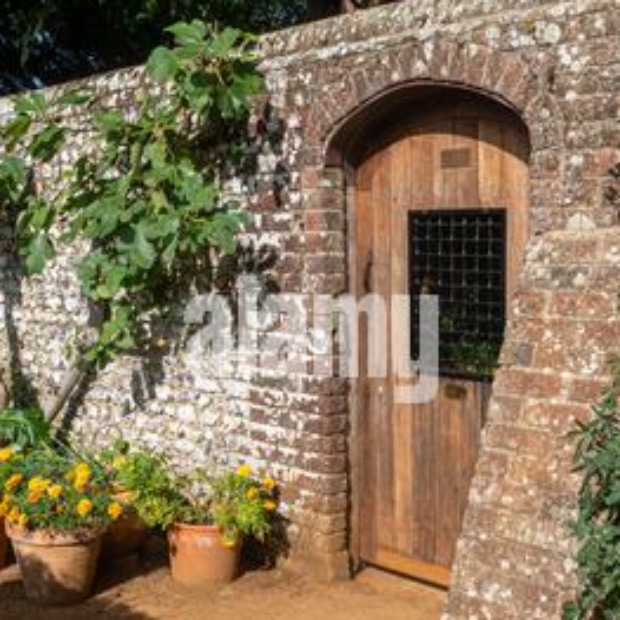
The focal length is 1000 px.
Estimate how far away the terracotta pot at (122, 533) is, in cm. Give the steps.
Edge pixels: (105, 533), (148, 533)
Physical size ~ 25.7 cm
Size in pixels = 148 - 105 = 43 px
Distance = focal length * physical size / size in pixels = 1000 * 25.7 / 43 = 597.7 cm
